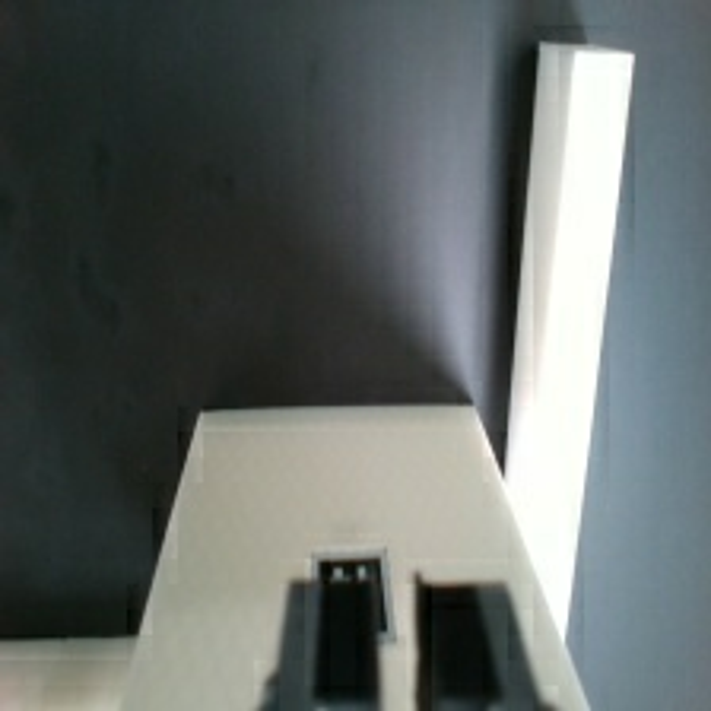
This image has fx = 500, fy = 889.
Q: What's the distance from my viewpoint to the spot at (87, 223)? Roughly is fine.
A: Approximately 8 in.
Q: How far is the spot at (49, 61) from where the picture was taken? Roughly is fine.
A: Approximately 7 in.
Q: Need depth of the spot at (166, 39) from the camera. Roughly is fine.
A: Approximately 7 in.
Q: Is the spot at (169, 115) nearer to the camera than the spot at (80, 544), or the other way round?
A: The spot at (169, 115).
